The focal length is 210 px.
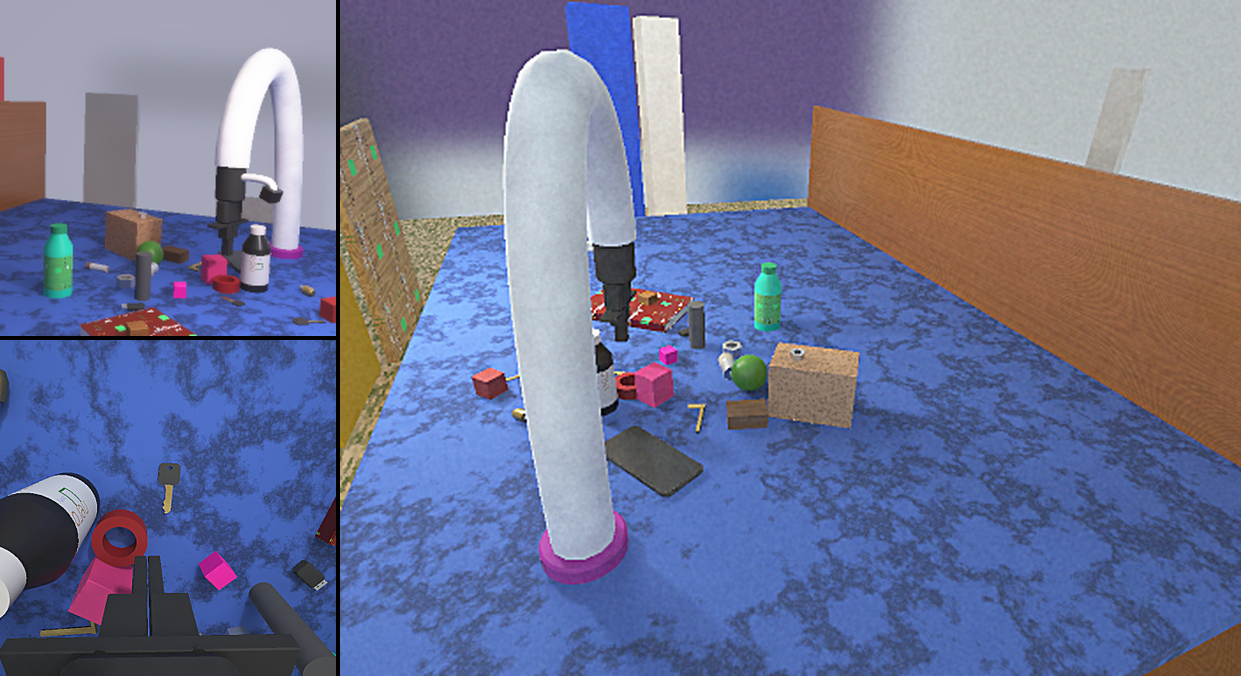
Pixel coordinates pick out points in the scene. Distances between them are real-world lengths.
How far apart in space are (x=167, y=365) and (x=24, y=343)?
0.111 meters

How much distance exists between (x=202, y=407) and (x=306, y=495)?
0.441ft

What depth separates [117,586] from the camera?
0.590 feet

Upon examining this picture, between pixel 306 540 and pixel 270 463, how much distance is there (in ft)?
0.317

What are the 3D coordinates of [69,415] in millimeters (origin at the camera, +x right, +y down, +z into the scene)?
(-84, -78, 169)

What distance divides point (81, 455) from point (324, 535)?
0.818ft

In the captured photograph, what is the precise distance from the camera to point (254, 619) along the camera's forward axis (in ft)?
0.877

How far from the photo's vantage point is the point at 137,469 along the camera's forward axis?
0.627 feet

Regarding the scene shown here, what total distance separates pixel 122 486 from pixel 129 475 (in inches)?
0.50

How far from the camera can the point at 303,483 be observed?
8.54 inches

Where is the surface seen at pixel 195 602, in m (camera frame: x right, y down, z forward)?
(0.030, 0.109, 0.248)

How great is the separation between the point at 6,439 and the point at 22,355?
6.8 cm

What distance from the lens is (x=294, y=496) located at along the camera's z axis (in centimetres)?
22.1

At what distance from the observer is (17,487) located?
0.594ft

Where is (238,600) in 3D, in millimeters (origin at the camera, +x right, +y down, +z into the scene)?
(80, 108, 255)

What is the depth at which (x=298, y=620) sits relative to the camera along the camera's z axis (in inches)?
7.93

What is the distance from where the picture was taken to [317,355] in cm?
18.2

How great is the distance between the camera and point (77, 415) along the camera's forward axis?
170 millimetres
